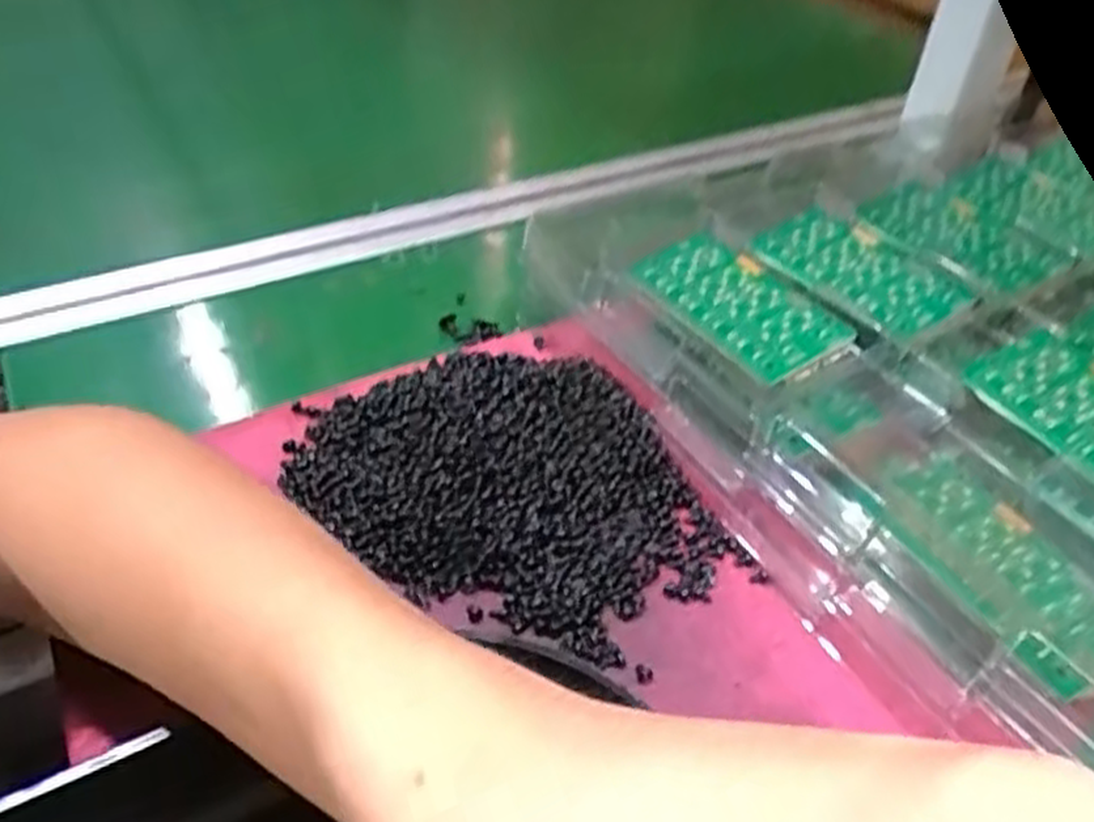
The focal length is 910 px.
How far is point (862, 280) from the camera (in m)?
0.406
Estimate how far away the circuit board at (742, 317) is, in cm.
37.9
